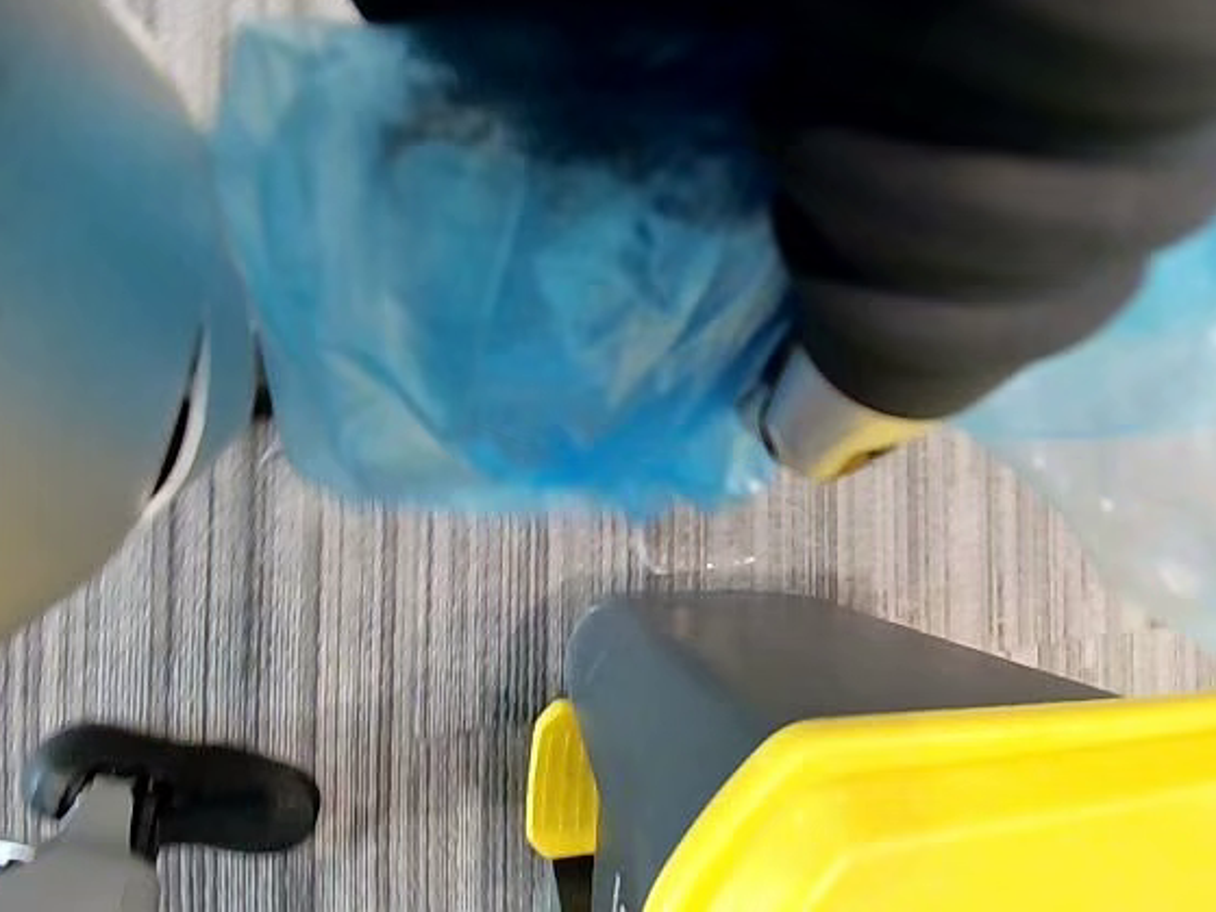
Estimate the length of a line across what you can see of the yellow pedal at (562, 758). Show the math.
Real size ≈ 12.1 cm
Endpoints: (562, 699), (562, 858)
Size in pixels = 858 - 699 = 159 px
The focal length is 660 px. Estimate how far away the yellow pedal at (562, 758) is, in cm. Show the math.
Depth = focal length · real size / size in pixels = 660 · 12.1 / 159 = 50.2 cm
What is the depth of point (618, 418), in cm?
10.6
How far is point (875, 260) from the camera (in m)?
0.060
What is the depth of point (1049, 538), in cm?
74.4
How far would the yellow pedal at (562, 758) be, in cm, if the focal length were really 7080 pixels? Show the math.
Depth = focal length · real size / size in pixels = 7080 · 12.1 / 159 = 538.8 cm
